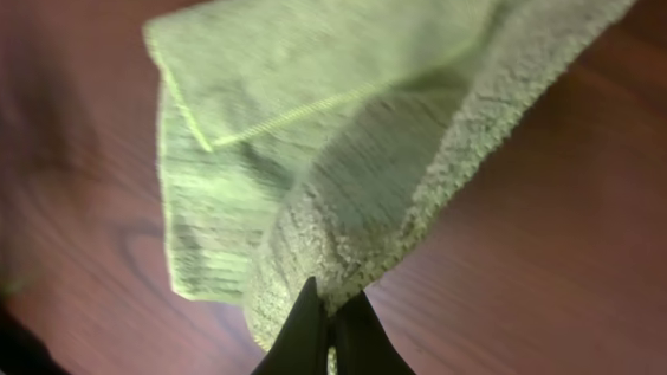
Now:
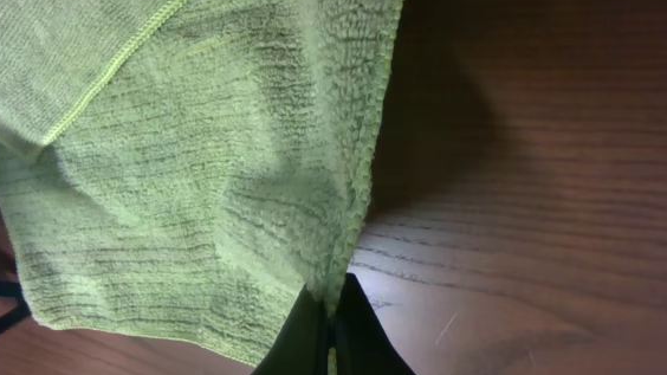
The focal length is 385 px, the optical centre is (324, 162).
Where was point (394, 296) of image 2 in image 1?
out of view
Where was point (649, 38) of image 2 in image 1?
out of view
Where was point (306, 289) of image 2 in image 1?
on the gripper
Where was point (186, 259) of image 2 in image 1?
hidden
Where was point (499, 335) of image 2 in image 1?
out of view
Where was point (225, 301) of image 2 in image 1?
hidden
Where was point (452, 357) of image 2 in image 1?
out of view
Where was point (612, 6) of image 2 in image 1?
out of view
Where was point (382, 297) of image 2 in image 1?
out of view
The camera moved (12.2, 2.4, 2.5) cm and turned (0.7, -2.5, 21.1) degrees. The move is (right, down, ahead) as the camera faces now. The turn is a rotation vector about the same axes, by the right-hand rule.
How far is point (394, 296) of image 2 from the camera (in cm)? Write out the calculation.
Match in image 1: out of view, so can't triangulate
Depth by eye ≈ 18.6 cm
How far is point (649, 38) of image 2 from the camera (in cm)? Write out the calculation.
Match in image 1: out of view, so can't triangulate
Depth by eye ≈ 13.1 cm
